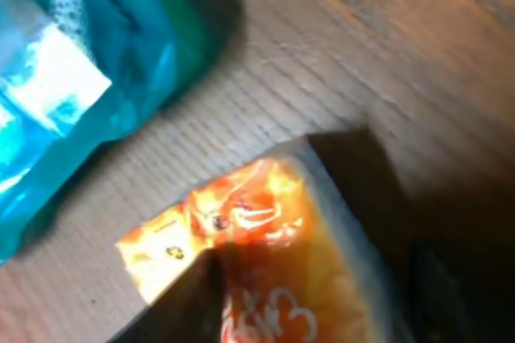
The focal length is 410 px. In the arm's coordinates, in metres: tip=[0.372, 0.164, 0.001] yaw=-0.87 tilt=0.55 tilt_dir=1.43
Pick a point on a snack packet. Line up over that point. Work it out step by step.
Snack packet: at (309, 307)
Going straight down, the gripper lands at: (303, 279)
Error right in the image ≈ 0.008 m
Error up in the image ≈ 0.001 m
Image right, in the arm's axes = (cos(yaw), sin(yaw)) = (cos(-0.87), sin(-0.87)) = (0.645, -0.764)
Image up, in the arm's axes = (-sin(yaw), cos(yaw)) = (0.764, 0.645)
Move = error right · image right + error up · image up = 0.008 · (0.645, -0.764) + 0.001 · (0.764, 0.645) = (0.006, -0.005) m
New position = tip + move = (0.372, 0.164) + (0.006, -0.005) = (0.378, 0.159) m
Distance to move = √(0.006² + (-0.005)²) = 0.008 m
Lined up before the move (within 0.02 m)? 0.008 < 0.02, so yes
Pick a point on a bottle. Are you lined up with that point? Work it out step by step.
Bottle: at (59, 44)
Going straight down, the gripper lands at: (303, 279)
Error right in the image ≈ -0.048 m
Error up in the image ≈ 0.053 m
Image right, in the arm's axes = (cos(yaw), sin(yaw)) = (cos(-0.87), sin(-0.87)) = (0.645, -0.764)
Image up, in the arm's axes = (-sin(yaw), cos(yaw)) = (0.764, 0.645)
Move = error right · image right + error up · image up = -0.048 · (0.645, -0.764) + 0.053 · (0.764, 0.645) = (0.010, 0.071) m
New position = tip + move = (0.372, 0.164) + (0.010, 0.071) = (0.382, 0.235) m
Distance to move = √(0.010² + 0.071²) = 0.072 m
Lined up (within 0.02 m)? 0.072 ≥ 0.02, so no
